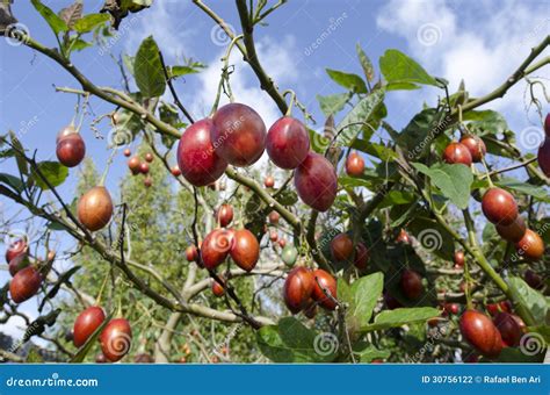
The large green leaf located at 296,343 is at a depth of 30 inches.
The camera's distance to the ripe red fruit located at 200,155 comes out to 28 inches.
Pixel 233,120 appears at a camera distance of 27 inches.
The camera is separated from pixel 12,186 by 40 inches.
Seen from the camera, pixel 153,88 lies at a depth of 36 inches.
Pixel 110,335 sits 36 inches from the camera.
